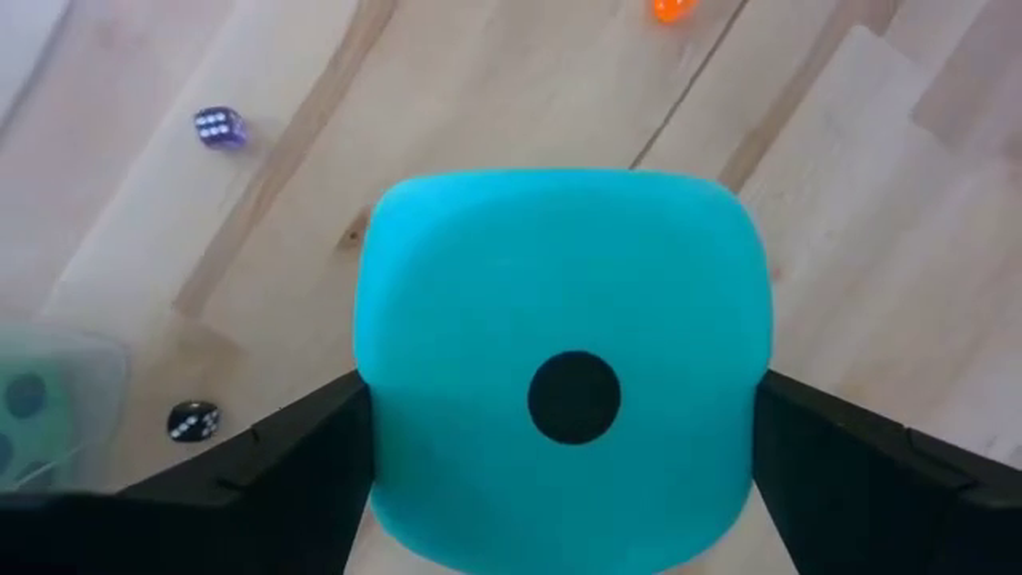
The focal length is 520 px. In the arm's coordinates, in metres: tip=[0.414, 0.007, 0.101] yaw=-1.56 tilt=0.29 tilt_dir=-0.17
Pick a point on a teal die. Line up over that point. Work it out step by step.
Teal die: pixel (562, 305)
Going straight down, the gripper lands at: (563, 382)
Offset right in the picture ≈ -0.003 m
Offset up in the picture ≈ 0.018 m
Picture right, in the arm's axes = (cos(yaw), sin(yaw)) = (cos(-1.56), sin(-1.56)) = (0.011, -1.000)
Picture up, in the arm's axes = (-sin(yaw), cos(yaw)) = (1.000, 0.011)
Move = offset right × picture right + offset up × picture up = -0.003 × (0.011, -1.000) + 0.018 × (1.000, 0.011) = (0.018, 0.003) m
Target = tip + move = (0.414, 0.007) + (0.018, 0.003) = (0.432, 0.010) m
Length of the move = √(0.018² + 0.003²) = 0.018 m
Lined up before the move (within 0.02 m)? 0.018 < 0.02, so yes
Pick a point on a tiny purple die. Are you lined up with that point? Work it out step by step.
Tiny purple die: pixel (217, 120)
Going straight down, the gripper lands at: (563, 382)
Offset right in the picture ≈ -0.120 m
Offset up in the picture ≈ 0.081 m
Picture right, in the arm's axes = (cos(yaw), sin(yaw)) = (cos(-1.56), sin(-1.56)) = (0.011, -1.000)
Picture up, in the arm's axes = (-sin(yaw), cos(yaw)) = (1.000, 0.011)
Move = offset right × picture right + offset up × picture up = -0.120 × (0.011, -1.000) + 0.081 × (1.000, 0.011) = (0.080, 0.121) m
Target = tip + move = (0.414, 0.007) + (0.080, 0.121) = (0.494, 0.128) m
Length of the move = √(0.080² + 0.121²) = 0.145 m
Lined up (within 0.02 m)? 0.145 ≥ 0.02, so no
